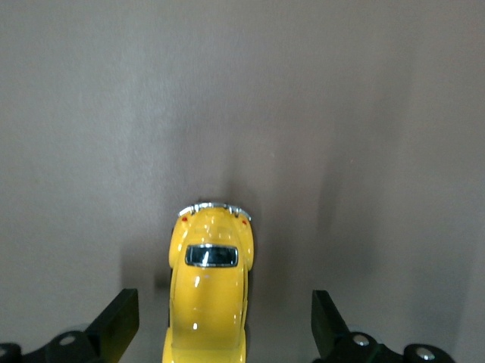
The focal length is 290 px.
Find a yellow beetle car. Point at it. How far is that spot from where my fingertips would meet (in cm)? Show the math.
Where the fingertips would meet: pixel (226, 295), depth ≈ 16.4 cm
Yellow beetle car: pixel (211, 253), depth ≈ 14.0 cm
Ahead = object depth - fingertip depth = 14.0 - 16.4 = -2.4 cm
Right of the fingertips ≈ -0.6 cm
Down from the fingertips ≈ -2.9 cm
Straight-line distance = √(ahead² + right² + down²) = √((-2.4)² + (-0.6)² + (-2.9)²) = 3.8 cm
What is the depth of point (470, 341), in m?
0.188
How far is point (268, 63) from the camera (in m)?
0.155
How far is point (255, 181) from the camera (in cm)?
16.2
